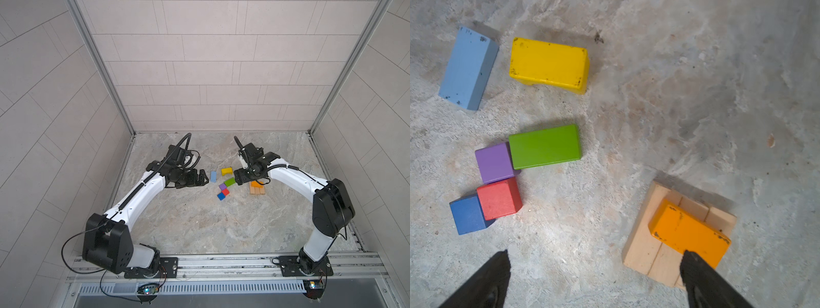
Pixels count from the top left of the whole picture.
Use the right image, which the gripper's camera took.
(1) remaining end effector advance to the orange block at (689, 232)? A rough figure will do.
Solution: 5 centimetres or so.
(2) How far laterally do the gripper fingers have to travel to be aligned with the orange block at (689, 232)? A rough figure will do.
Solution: That's 8 centimetres right.
